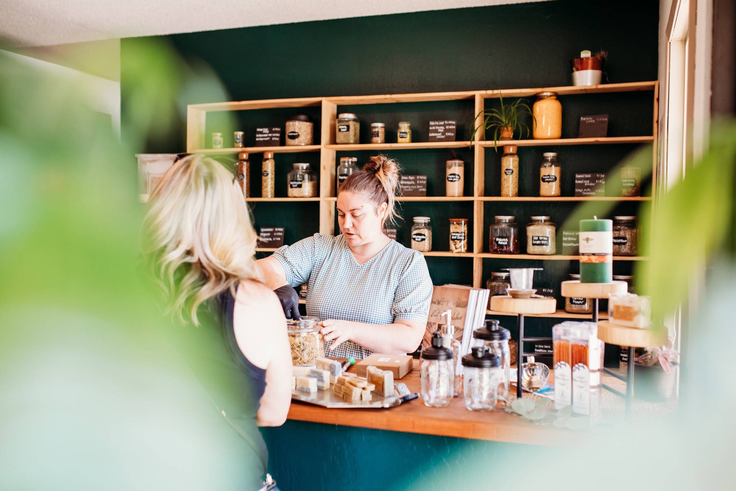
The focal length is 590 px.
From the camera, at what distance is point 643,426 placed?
575 mm

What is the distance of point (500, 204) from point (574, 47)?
3.43 ft

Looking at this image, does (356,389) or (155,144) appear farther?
(155,144)

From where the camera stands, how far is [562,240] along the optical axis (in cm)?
361

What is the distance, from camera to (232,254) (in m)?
1.05

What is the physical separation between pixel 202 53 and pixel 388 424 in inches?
147

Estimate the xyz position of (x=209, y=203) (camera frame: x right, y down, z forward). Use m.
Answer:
(-0.28, -0.07, 1.04)

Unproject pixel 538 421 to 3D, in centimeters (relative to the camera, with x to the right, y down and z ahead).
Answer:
(40, 41, 138)

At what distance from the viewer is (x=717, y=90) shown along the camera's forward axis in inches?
36.3

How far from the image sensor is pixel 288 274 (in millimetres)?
2518

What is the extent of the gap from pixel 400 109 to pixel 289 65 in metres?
0.89

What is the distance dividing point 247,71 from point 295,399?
329 cm

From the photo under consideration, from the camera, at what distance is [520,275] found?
1.46 meters

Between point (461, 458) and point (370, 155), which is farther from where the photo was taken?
point (370, 155)

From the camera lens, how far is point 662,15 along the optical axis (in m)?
3.25

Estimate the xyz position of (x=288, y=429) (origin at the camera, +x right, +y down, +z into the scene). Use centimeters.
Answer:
(-22, 50, 161)

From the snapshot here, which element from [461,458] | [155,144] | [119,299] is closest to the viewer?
[119,299]

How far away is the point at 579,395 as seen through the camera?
55.1 inches

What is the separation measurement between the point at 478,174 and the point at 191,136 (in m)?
2.05

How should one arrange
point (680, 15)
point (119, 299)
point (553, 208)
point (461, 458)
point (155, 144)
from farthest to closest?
point (155, 144) > point (553, 208) > point (680, 15) > point (461, 458) > point (119, 299)

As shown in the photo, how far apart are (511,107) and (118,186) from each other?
3499 mm

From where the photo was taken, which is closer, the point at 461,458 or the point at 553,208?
the point at 461,458

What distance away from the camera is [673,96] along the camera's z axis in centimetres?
272
